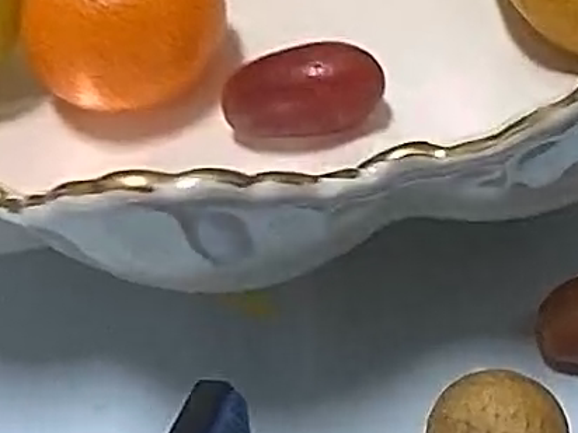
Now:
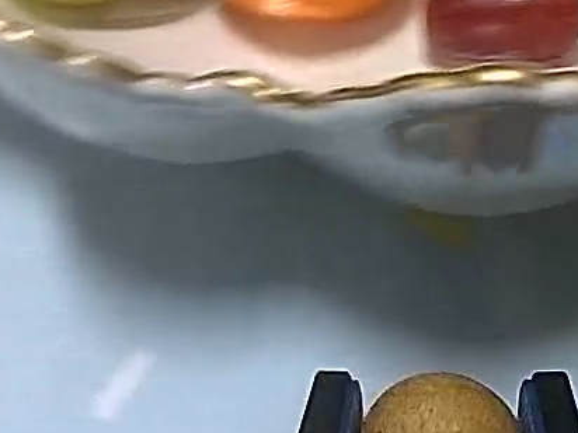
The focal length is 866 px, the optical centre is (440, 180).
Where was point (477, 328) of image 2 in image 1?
[271, 391]
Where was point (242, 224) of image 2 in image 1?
[68, 302]
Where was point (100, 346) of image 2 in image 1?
out of view
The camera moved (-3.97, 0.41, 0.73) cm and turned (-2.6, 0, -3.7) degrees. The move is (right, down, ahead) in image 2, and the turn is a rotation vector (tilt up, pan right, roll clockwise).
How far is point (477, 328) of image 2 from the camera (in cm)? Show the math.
In image 1: (271, 391)
Lens distortion: too large to triangulate
Depth ≈ 14.4 cm
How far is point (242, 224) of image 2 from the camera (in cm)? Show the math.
In image 1: (68, 302)
Lens distortion: too large to triangulate
Depth ≈ 15.4 cm
